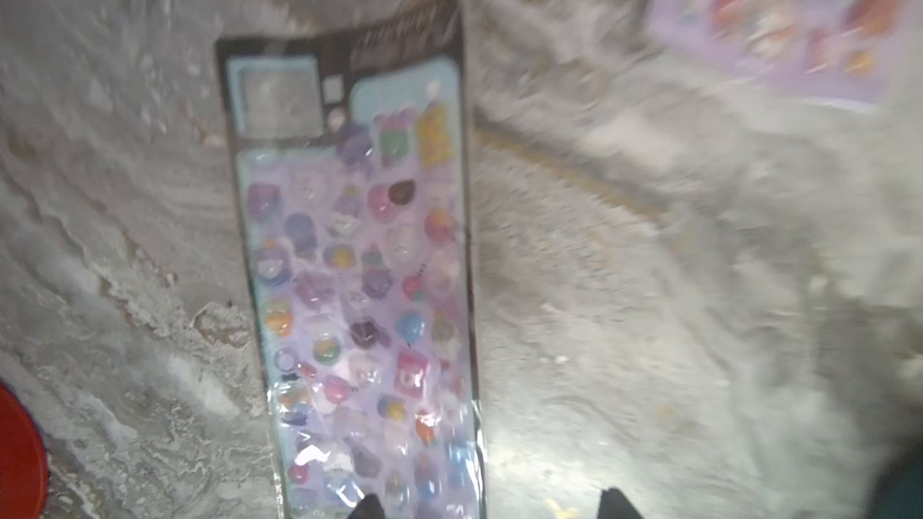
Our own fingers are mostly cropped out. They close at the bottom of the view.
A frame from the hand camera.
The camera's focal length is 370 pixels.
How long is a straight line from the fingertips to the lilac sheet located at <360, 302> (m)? About 0.086 meters straight-line.
